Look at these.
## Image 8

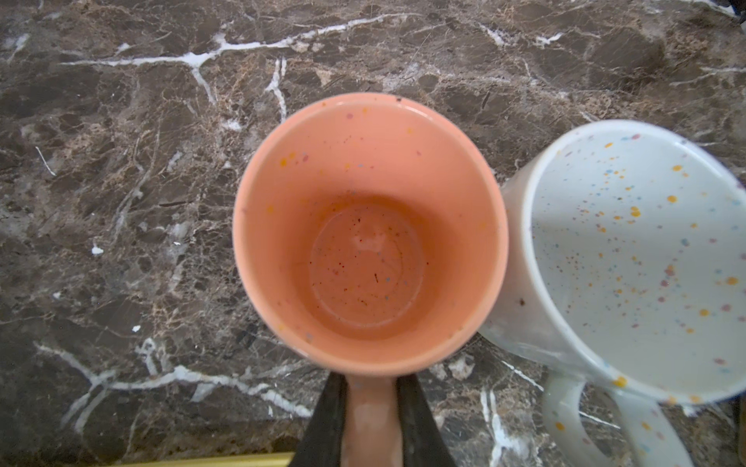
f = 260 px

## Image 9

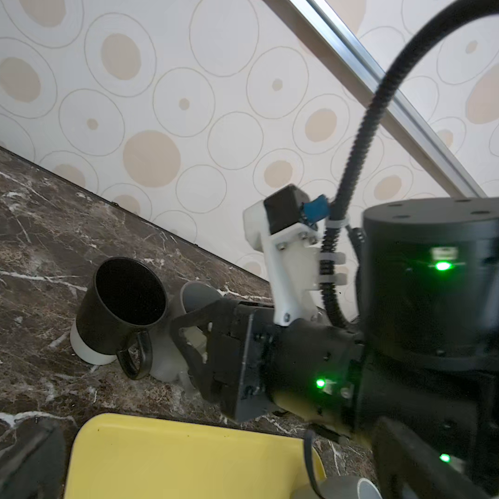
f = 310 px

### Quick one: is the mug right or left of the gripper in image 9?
left

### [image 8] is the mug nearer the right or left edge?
right

